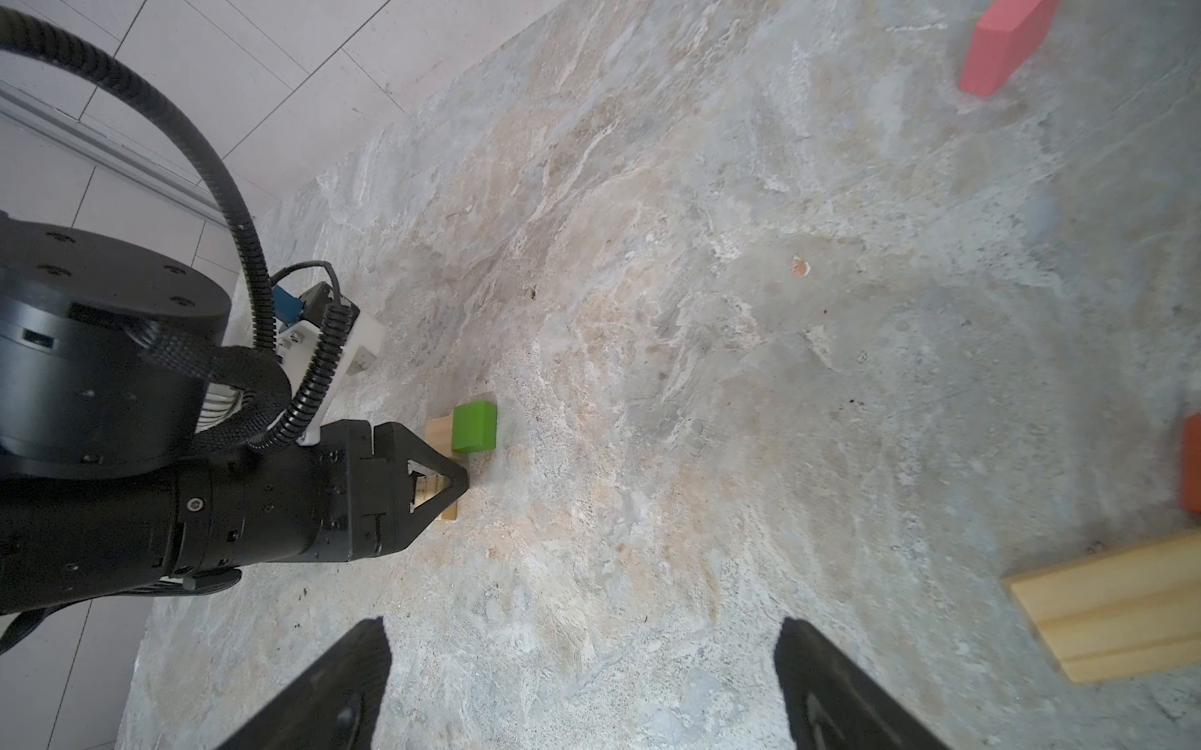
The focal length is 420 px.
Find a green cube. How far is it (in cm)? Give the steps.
Location: (473, 428)
Endpoints: (474, 402), (474, 452)
Size in pixels = 452 - 402 = 50 px
Actual size ≈ 3.3 cm
Depth = focal length · actual size / size in pixels = 420 · 3.3 / 50 = 27.7 cm
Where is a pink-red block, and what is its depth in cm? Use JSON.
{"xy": [1015, 24], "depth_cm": 16.8}
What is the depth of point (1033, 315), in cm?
16.7
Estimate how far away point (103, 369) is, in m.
0.130
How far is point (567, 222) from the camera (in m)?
0.315
